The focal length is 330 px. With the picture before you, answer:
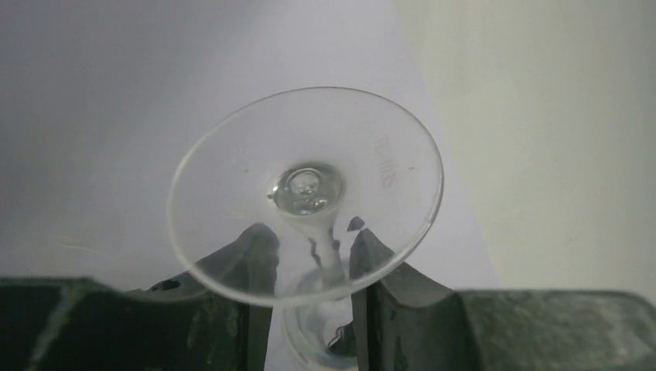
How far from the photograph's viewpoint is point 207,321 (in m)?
0.061

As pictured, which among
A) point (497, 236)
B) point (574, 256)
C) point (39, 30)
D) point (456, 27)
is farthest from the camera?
point (574, 256)

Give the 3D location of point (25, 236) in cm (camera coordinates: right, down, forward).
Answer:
(-45.1, 7.3, 49.4)

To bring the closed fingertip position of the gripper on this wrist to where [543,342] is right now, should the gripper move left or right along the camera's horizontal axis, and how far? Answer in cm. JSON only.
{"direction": "right", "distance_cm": 2.6}

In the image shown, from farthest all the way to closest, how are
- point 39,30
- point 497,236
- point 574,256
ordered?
point 574,256, point 497,236, point 39,30

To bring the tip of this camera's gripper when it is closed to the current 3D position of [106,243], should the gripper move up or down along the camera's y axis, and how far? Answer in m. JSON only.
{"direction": "down", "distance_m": 0.070}

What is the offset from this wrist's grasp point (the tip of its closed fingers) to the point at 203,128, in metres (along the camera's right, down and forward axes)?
(-0.195, -0.114, 0.393)

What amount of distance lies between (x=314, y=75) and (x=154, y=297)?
22.21 inches

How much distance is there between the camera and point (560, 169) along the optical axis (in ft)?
2.655

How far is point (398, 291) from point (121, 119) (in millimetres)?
570

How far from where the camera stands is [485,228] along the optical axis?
0.762 m

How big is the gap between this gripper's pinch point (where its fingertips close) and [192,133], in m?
0.456

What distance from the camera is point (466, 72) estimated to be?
725 mm

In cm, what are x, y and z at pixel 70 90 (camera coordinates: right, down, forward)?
(-38.8, -14.8, 50.0)

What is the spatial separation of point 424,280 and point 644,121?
44.63 inches

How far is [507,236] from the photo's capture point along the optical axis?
781 millimetres

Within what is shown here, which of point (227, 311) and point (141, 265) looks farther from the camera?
point (141, 265)

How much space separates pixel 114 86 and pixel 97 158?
0.114 meters

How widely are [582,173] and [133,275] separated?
1.011 meters

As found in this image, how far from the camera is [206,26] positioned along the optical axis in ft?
1.765

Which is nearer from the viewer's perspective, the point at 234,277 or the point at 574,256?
the point at 234,277

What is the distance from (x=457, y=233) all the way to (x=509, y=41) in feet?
1.474

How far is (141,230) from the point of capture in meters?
0.527

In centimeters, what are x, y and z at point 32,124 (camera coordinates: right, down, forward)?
(-43.9, -9.5, 49.1)

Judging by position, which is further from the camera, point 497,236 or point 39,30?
point 497,236

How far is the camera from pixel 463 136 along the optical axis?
0.735 meters

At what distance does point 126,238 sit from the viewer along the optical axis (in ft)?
1.713
